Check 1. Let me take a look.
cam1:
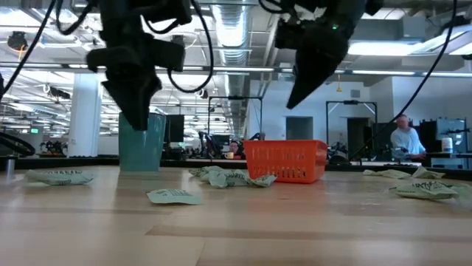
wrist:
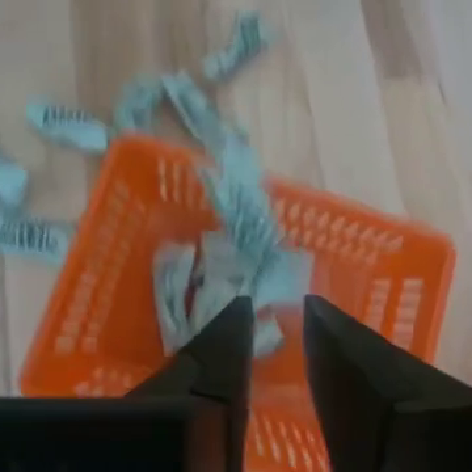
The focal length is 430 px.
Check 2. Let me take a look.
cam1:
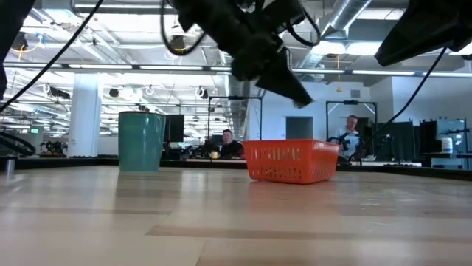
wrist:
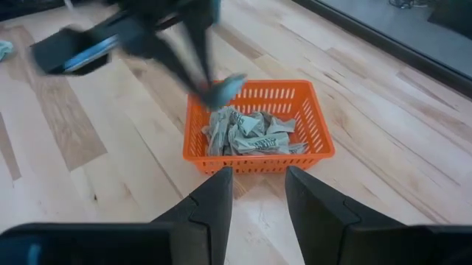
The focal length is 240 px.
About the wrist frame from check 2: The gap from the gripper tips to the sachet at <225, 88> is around 4.1 inches.
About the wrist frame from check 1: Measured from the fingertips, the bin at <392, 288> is 4.7 inches away.
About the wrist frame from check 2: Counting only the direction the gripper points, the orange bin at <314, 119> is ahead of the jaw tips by 7.0 inches.
